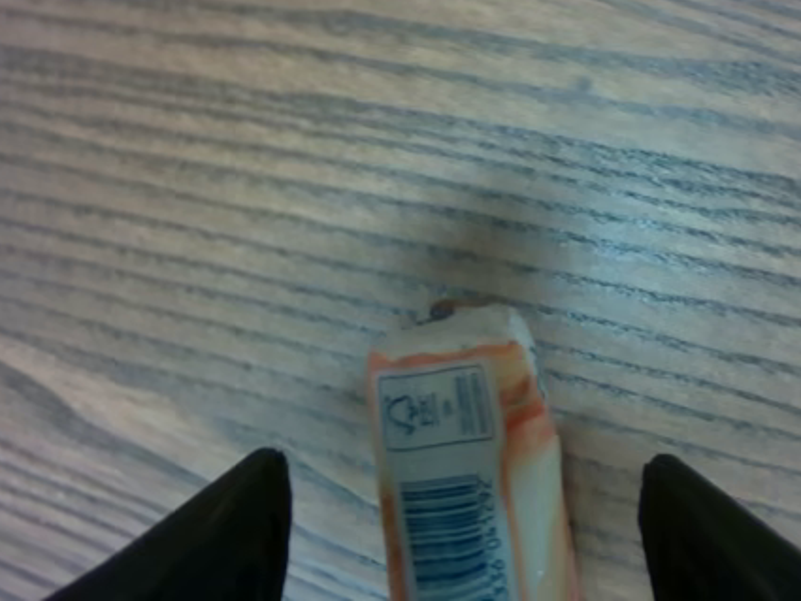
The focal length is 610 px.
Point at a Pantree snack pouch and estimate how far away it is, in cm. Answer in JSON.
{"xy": [466, 441], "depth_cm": 8.3}
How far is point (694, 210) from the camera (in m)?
0.14
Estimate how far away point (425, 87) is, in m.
0.14
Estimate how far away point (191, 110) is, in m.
0.14
